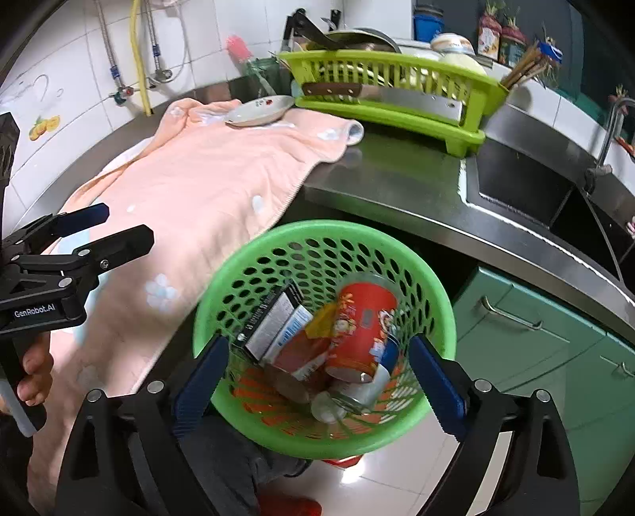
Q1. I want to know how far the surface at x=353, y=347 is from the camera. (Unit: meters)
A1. 0.242 m

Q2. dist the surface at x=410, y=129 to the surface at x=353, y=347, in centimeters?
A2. 42.1 cm

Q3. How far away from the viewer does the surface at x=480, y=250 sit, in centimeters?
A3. 25.3 cm

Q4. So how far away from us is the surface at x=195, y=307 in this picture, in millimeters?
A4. 260 mm

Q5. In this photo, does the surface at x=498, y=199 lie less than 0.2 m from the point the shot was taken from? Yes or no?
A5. no

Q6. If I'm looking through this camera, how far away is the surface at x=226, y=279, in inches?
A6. 10.7 in

